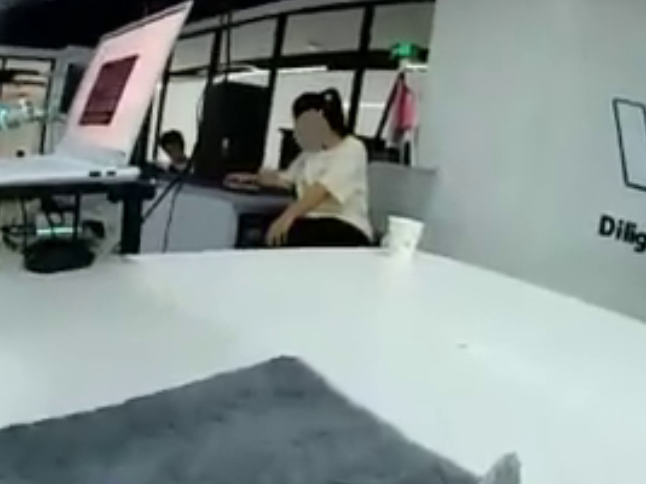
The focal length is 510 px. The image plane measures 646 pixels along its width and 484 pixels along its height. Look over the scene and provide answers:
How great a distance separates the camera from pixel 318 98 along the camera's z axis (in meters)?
2.311

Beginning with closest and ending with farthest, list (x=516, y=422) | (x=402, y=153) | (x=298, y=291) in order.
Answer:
(x=516, y=422), (x=298, y=291), (x=402, y=153)

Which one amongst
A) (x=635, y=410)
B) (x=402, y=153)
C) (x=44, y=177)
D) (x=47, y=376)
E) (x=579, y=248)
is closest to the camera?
(x=47, y=376)

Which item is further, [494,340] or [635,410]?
[494,340]

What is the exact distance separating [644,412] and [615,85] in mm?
2465

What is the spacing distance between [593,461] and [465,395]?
0.121m

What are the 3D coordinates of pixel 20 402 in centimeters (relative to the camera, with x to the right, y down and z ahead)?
(-19.0, 9.3, 26.7)

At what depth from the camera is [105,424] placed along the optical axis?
0.823 ft

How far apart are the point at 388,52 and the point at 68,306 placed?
379.2 cm

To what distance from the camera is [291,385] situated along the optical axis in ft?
1.059

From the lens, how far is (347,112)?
13.286ft

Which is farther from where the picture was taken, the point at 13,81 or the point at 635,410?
the point at 13,81

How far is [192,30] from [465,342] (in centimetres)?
557.9

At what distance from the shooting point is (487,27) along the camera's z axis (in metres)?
2.629

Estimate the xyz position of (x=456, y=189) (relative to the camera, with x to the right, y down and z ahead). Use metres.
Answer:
(0.743, -0.306, 2.809)

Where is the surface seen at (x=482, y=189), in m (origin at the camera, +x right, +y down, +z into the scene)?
(0.872, -0.304, 2.719)

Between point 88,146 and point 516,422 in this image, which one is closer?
point 516,422

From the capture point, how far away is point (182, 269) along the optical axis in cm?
67.7

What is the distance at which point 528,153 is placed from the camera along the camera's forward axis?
8.366 ft

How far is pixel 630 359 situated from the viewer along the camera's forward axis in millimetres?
589

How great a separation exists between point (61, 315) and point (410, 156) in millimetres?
2509

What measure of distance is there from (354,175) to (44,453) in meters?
2.124

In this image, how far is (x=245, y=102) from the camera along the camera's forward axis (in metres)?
2.851
